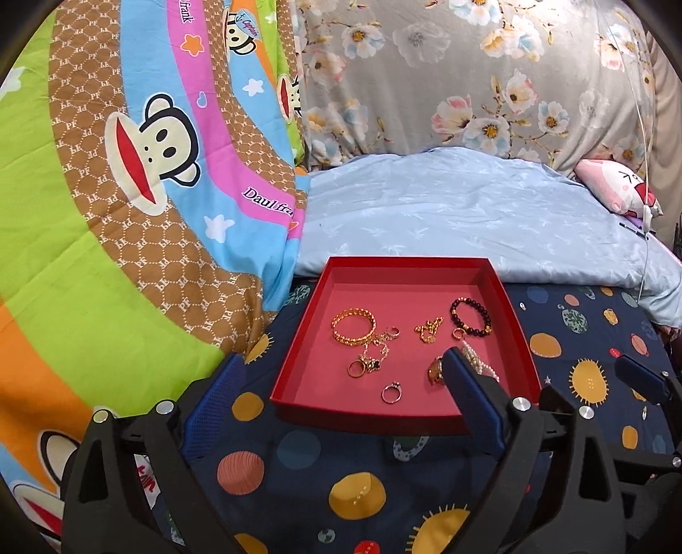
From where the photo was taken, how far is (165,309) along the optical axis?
9.97 inches

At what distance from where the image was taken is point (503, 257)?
36.6cm

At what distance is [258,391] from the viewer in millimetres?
262

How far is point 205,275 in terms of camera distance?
335mm

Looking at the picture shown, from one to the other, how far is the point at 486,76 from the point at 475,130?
256 millimetres

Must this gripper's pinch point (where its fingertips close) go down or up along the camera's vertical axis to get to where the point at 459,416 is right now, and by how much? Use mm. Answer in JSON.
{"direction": "down", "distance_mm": 72}

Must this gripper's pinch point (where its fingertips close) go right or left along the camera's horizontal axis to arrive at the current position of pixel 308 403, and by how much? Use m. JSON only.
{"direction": "left", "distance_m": 0.034}

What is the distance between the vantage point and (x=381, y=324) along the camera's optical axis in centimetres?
33.1

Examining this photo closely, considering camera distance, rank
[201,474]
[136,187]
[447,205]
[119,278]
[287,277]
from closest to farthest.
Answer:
[201,474] < [119,278] < [136,187] < [287,277] < [447,205]

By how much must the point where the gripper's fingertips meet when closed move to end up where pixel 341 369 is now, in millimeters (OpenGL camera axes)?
(0, -67, -150)

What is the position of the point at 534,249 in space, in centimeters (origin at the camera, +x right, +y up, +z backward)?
(35.0, 5.1, -38.0)

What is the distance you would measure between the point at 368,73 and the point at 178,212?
913 millimetres

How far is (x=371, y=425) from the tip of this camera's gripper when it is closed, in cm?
11.4

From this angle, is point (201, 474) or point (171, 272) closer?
point (201, 474)

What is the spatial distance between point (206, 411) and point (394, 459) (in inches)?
7.32

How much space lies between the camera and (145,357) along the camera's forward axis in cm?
19.7

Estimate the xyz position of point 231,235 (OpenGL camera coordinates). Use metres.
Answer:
(-0.183, 0.071, -0.407)

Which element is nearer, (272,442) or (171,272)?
(272,442)

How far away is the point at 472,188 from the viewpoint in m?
0.680

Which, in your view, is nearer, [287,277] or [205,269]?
[205,269]

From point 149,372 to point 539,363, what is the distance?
0.423m

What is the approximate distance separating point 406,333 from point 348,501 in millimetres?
206

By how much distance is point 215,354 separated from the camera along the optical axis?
26.5cm

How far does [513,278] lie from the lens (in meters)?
0.351

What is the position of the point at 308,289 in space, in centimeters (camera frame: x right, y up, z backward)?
(-5.1, -1.9, -40.9)

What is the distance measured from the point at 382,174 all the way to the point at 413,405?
772 mm

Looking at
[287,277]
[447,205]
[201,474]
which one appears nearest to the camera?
[201,474]
